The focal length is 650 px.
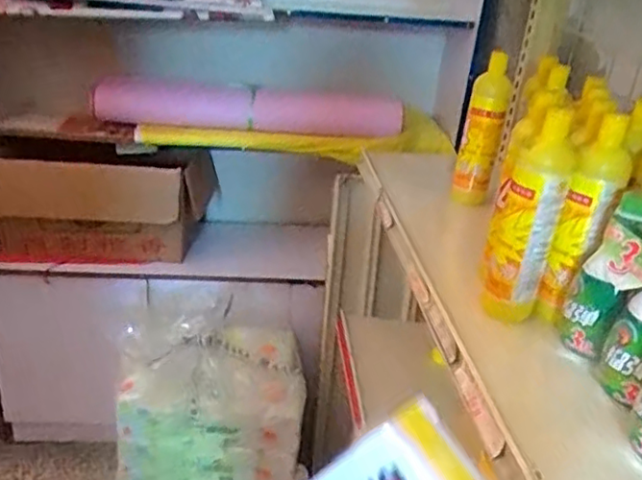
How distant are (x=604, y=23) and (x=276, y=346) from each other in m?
1.03

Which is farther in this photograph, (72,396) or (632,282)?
(72,396)

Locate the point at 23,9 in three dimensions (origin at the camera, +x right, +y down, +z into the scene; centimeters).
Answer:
(-55.8, -43.3, 122.1)

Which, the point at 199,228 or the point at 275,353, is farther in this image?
the point at 199,228

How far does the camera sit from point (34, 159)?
60.82 inches

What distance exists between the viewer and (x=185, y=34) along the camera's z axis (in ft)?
4.76

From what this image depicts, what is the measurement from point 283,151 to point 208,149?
188mm

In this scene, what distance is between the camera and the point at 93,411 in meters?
1.85

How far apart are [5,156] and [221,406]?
2.586 feet

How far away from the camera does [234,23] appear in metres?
1.48

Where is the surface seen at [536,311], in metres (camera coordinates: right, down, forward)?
(0.235, 0.078, 0.705)

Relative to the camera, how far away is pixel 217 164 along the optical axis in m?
1.69

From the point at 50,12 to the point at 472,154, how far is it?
84.6 centimetres

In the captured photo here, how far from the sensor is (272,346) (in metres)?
1.65

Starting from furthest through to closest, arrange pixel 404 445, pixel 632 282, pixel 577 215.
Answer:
pixel 577 215 → pixel 632 282 → pixel 404 445

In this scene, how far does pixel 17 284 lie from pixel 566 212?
1.37 metres

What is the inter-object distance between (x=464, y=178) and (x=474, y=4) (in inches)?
42.35

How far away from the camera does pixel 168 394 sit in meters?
1.35

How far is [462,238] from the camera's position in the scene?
41.07 inches

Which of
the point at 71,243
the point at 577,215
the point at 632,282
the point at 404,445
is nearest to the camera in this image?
the point at 404,445

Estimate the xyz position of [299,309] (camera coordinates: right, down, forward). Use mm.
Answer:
(-56, 180, 1671)

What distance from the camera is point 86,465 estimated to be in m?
1.83

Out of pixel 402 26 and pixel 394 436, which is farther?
pixel 402 26
